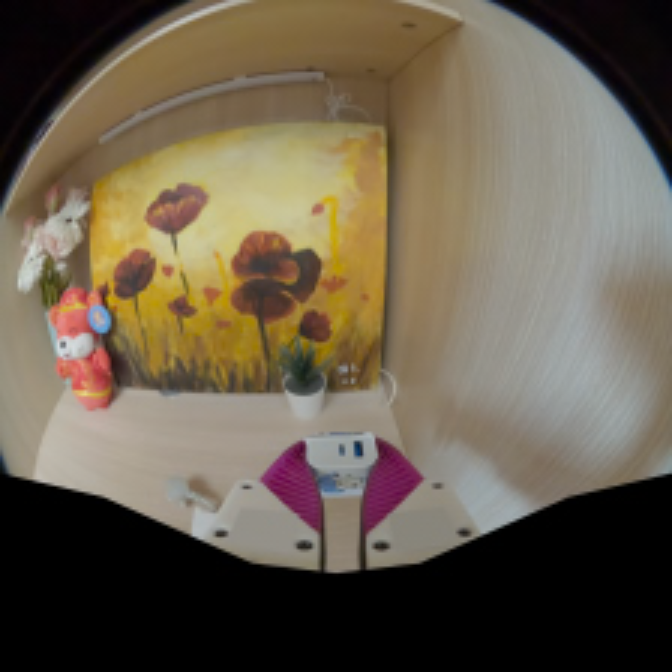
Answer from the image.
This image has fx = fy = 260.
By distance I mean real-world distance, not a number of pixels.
How far apart, point to point, are point (208,163) and point (298,517)? Approx. 38.0 cm.
Verify: point (208,163) has smaller depth from the camera than point (484,208). No.
If I drew a straight line from point (484,208) to point (334,172), how long would it be? Approx. 21.4 cm.
What's the depth to point (385,256)? Approx. 33.2 cm.
Please compute the straight-line distance between point (250,439) and point (385,256). Approx. 30.8 cm.
Can you tell how far point (457,319) is from the camera? Approx. 19.4 cm.
Which sits further from the lens, point (250,439) or point (298,517)? Point (250,439).
quick q: point (334,172) under 70 cm from the cam? Yes.
